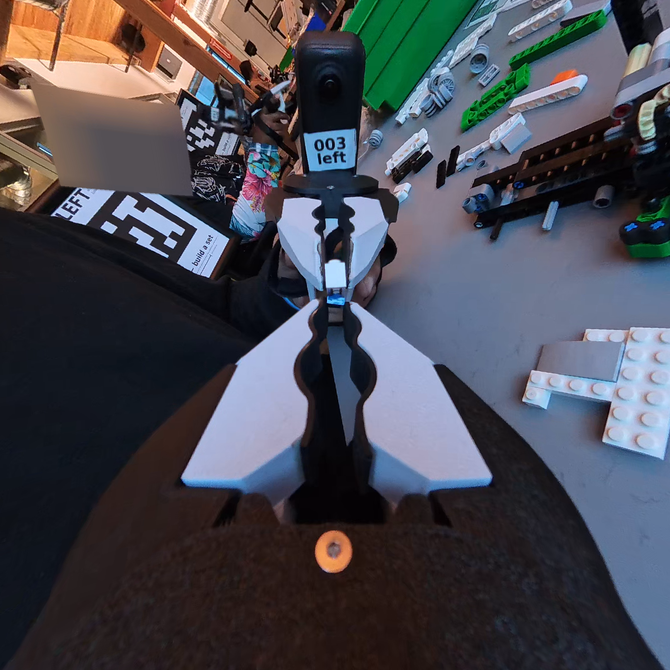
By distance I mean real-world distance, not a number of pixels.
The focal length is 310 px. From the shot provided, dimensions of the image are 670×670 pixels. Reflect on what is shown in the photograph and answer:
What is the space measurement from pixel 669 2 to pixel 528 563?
30.9cm

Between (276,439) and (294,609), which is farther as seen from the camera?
(276,439)

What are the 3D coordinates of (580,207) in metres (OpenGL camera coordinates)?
(0.136, 0.070, -0.170)

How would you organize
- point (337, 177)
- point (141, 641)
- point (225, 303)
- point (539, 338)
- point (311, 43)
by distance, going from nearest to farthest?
point (141, 641), point (539, 338), point (311, 43), point (337, 177), point (225, 303)

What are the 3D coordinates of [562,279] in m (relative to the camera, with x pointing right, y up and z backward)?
(0.120, 0.029, -0.162)

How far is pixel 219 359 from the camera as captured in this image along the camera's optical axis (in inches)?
11.23

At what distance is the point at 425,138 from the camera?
1.117 feet

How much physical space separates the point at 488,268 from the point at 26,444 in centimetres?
30.4

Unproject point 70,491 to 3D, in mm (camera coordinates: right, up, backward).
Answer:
(-154, -92, -184)

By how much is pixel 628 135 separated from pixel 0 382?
0.350 m

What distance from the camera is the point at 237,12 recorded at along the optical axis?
4.698 m

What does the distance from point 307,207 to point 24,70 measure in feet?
15.086

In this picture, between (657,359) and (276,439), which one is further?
(657,359)

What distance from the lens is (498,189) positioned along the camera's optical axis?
0.212m

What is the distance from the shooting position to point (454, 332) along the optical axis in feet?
0.667

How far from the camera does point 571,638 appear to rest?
0.132ft

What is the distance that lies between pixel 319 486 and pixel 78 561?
0.216 m

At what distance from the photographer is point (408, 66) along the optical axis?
0.421 metres

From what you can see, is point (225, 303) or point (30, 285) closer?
point (30, 285)

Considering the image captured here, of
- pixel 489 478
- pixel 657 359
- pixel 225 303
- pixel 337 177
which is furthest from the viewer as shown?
pixel 225 303

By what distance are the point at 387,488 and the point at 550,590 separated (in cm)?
3.2

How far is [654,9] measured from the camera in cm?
12.6

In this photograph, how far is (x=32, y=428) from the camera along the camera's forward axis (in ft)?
0.634
